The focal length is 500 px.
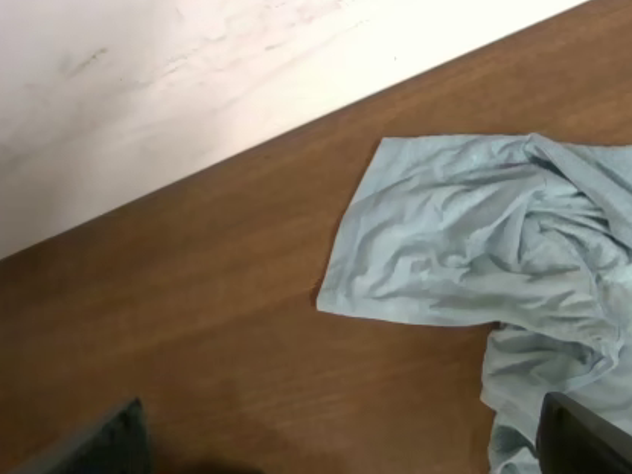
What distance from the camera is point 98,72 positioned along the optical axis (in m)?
0.336

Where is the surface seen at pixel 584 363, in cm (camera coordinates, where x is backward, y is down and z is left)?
(-33.0, 8.8, -18.7)

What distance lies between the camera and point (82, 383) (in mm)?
485

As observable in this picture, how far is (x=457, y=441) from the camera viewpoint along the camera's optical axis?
0.349 meters

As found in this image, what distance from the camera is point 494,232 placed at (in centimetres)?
37.3

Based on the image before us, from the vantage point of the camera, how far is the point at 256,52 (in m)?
0.355

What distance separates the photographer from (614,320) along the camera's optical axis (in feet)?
1.079

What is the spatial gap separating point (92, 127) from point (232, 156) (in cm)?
12.8

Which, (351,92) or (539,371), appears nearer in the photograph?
(539,371)

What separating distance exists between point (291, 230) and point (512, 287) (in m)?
0.190

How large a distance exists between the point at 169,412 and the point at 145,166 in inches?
8.67

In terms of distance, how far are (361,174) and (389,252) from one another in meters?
0.073

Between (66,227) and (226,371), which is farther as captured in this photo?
(66,227)

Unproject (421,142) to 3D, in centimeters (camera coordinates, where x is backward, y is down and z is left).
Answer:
(-41.0, -7.9, -8.8)

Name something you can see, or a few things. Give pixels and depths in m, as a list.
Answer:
- pale wall [87,95]: 0.353 m

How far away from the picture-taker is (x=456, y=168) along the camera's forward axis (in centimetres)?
39.5

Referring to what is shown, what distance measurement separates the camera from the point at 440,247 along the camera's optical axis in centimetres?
38.6

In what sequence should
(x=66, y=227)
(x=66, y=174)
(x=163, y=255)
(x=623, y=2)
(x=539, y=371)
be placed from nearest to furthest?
(x=539, y=371), (x=623, y=2), (x=66, y=174), (x=163, y=255), (x=66, y=227)
